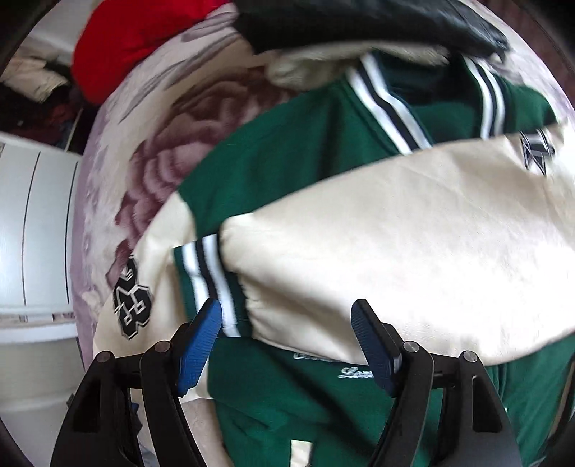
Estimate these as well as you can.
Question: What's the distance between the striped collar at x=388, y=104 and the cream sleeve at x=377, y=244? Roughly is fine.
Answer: approximately 137 mm

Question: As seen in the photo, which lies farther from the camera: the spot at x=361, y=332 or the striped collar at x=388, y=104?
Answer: the striped collar at x=388, y=104

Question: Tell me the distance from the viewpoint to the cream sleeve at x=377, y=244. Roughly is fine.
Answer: approximately 158 mm

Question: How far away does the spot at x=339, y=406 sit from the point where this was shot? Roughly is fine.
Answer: approximately 157 mm

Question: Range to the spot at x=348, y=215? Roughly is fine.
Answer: approximately 166 mm

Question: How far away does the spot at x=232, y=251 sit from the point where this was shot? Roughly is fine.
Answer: approximately 169 mm

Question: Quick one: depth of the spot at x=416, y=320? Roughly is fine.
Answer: approximately 139 mm

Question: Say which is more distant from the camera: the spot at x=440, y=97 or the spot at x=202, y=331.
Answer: the spot at x=440, y=97

